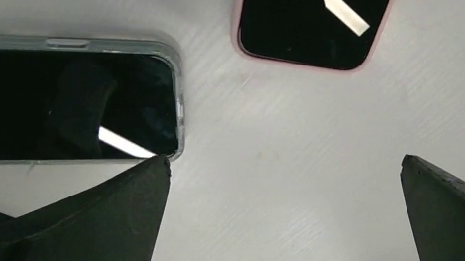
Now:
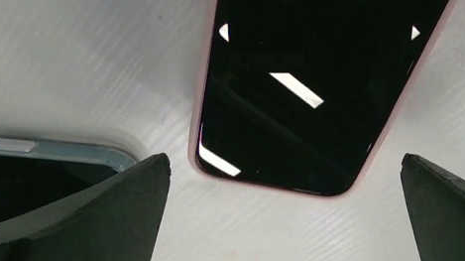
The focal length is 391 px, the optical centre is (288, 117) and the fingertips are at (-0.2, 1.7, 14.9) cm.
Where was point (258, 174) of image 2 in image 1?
[289, 51]
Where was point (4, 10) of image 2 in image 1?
out of view
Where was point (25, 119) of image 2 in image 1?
[79, 17]
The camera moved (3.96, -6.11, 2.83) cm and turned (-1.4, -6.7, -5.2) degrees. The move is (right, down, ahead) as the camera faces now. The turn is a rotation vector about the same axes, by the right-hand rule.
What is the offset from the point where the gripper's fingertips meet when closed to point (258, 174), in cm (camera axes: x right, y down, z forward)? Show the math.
In image 1: (289, 51)
Lens distortion: small
Corrected for the turn = (289, 51) rotated by (1.4, 6.7, 5.2) degrees = (342, 43)
Shift in y = 43 - 174 = -131 px
Pixels from centre = 43 - 117 = -74 px
Depth = (focal length * move down - pixels from centre * move ahead) / shift = (391 * (-6.11) - (-74) * 2.83) / (-131) = (-2389.01 - (-209.42)) / (-131) = -2179.59 / (-131) = 16.6 cm
Right of the camera = (x - centre x) * depth / focal length = (258 - 288) * 16.6 / 391 = -1.3 cm
Down from the camera = (y - centre y) * depth / focal length = (174 - 117) * 16.6 / 391 = 2.4 cm
Offset = (right, down, depth) - fingertips = (-1.3, 2.4, 16.6) - (-0.2, 1.7, 14.9) = (-1.1, 0.7, 1.7) cm
Between the fingers? maybe
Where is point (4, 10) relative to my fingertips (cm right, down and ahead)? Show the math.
In image 1: out of view, so can't triangulate
Depth by eye ≈ 13.6 cm
Right of the camera ≈ -10.1 cm
Down from the camera ≈ -3.8 cm
Offset = (right, down, depth) - fingertips = (-10.1, -3.8, 13.6) - (-0.2, 1.7, 14.9) = (-9.9, -5.5, -1.3) cm
Between the fingers? no
